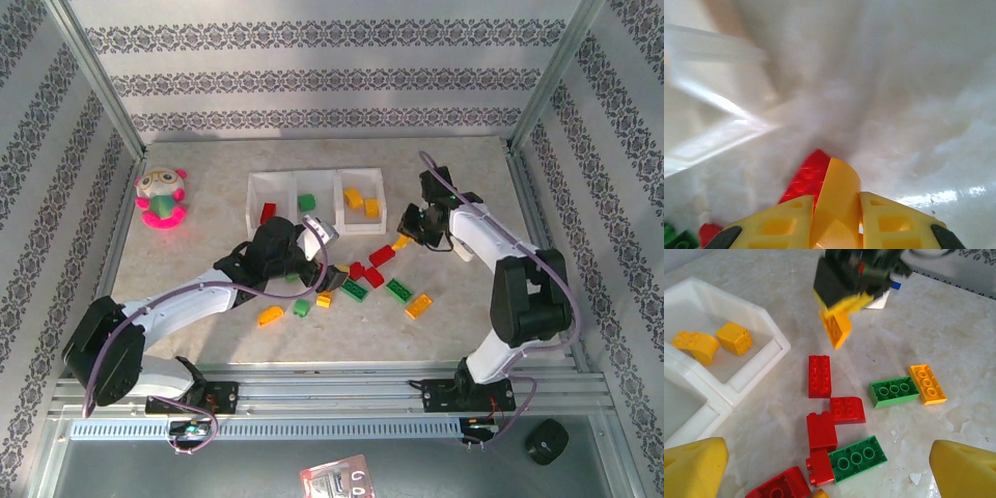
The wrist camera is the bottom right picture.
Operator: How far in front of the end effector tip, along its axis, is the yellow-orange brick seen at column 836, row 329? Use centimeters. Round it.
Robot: 18 cm
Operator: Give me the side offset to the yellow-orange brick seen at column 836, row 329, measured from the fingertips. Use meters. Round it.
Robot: right 0.01 m
